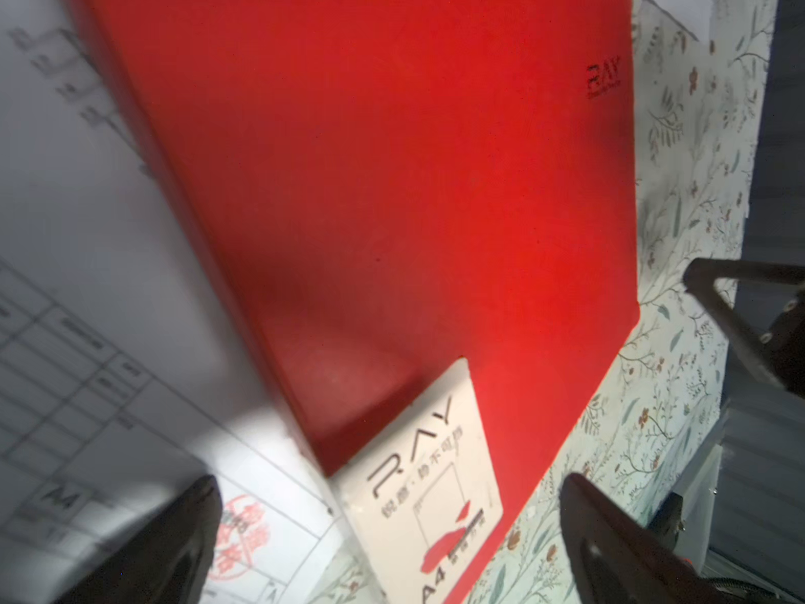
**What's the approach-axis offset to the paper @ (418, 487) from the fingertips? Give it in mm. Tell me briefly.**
About 17 mm.

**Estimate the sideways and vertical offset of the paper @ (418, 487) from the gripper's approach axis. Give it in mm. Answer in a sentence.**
Shift 11 mm right and 20 mm down.

